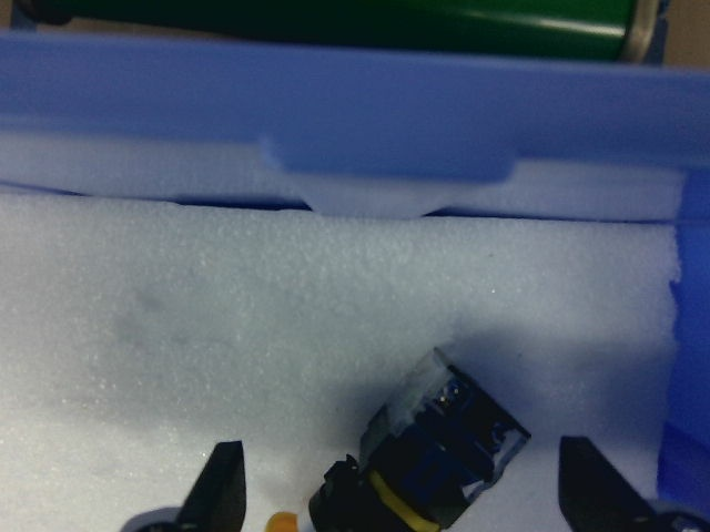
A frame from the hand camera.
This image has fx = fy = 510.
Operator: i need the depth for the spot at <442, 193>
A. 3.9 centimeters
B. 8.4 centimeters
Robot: B
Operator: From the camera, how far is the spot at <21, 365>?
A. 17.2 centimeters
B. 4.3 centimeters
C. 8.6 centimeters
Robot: A
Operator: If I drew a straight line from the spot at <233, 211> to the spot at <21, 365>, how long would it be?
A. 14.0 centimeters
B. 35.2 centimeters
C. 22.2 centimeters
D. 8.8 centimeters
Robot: D
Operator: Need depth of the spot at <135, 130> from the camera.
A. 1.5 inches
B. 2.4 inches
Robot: B
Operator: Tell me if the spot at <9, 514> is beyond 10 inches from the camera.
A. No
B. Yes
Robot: A
